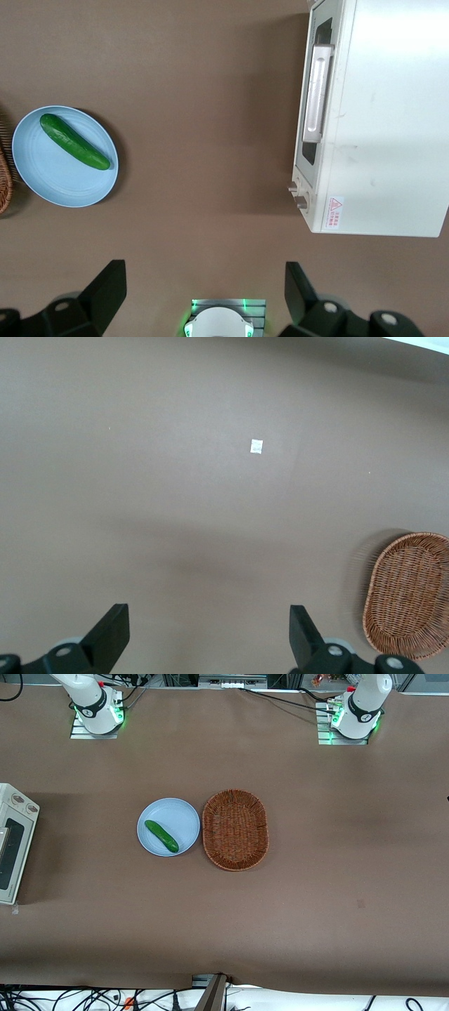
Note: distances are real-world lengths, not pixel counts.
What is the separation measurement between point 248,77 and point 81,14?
342 mm

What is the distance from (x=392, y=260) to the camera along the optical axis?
681mm

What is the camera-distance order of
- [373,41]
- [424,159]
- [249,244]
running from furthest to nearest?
[249,244] → [424,159] → [373,41]

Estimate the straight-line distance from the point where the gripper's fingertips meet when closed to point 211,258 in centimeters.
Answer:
55.3

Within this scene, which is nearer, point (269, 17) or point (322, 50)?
point (322, 50)

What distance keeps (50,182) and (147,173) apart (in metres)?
0.22

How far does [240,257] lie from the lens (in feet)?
2.23

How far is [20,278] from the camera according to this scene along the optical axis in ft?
2.28

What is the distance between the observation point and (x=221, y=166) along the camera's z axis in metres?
0.60

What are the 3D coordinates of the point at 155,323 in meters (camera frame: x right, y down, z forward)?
(-0.201, 0.431, 0.744)

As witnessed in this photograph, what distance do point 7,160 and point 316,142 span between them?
0.64 meters

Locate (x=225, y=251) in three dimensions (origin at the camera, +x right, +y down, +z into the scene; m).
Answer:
(-0.007, 0.204, 0.673)

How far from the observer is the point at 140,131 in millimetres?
579

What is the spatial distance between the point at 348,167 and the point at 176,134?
13.80 inches

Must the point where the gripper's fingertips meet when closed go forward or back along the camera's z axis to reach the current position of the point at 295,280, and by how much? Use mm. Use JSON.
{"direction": "back", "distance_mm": 41}

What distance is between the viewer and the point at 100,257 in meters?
0.68

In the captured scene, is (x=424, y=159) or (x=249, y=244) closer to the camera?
(x=424, y=159)

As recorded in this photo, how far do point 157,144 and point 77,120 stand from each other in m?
0.17

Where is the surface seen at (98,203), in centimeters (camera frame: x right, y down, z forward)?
(-30.3, 8.2, 63.1)

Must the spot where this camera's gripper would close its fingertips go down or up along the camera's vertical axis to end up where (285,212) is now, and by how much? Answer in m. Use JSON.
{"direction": "down", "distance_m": 0.050}

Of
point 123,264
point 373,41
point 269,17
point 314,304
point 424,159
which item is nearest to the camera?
point 314,304

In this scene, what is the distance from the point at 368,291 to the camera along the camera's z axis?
2.334ft

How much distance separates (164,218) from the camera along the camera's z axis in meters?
0.64

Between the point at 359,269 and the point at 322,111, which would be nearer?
the point at 322,111

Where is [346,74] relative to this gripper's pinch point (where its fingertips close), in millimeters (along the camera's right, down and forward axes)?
(165, -176, 196)

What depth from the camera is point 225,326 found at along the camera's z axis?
0.68 metres

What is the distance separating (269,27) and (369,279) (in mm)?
658
